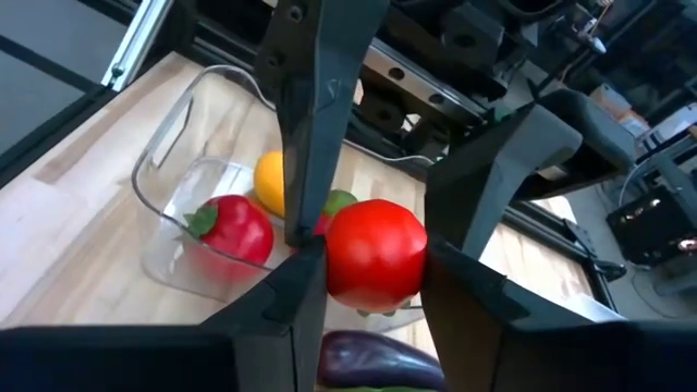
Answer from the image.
Between pixel (46, 208) and pixel (292, 196), the greater distance from the camera belongs to pixel (46, 208).
The estimated distance from pixel (26, 156) to pixel (87, 319) is 148 millimeters.
distance from pixel (193, 111) to pixel (292, 196) is roughly 231 millimeters
Pixel (26, 156) is at a depth of 284 millimeters.
The distance between the lens and pixel (87, 319) is 241 millimeters.
